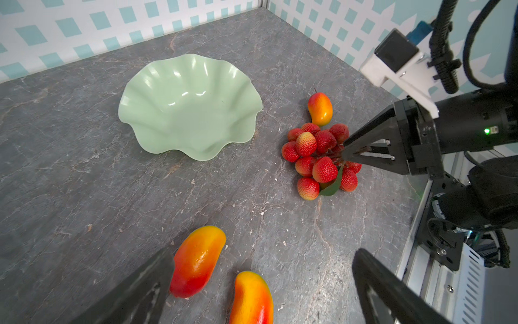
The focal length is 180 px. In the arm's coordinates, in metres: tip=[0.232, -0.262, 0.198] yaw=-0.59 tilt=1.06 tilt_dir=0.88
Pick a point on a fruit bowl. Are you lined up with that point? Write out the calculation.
Fruit bowl: pixel (191, 104)
Where the gripper would land if lowered straight down: (238, 274)
Gap right in the picture ≈ -0.116 m
Gap up in the picture ≈ 0.286 m
Picture right, in the arm's axes = (cos(yaw), sin(yaw)) = (cos(-0.59), sin(-0.59)) = (0.831, -0.556)
Picture up, in the arm's axes = (-sin(yaw), cos(yaw)) = (0.556, 0.831)
Move = gap right · picture right + gap up · picture up = -0.116 · (0.831, -0.556) + 0.286 · (0.556, 0.831) = (0.063, 0.302) m
Goal = tip + move = (0.232, -0.262) + (0.063, 0.302) = (0.295, 0.040) m
Length of the move = √(0.063² + 0.302²) = 0.309 m
Lined up (within 0.02 m)? 0.309 ≥ 0.02, so no
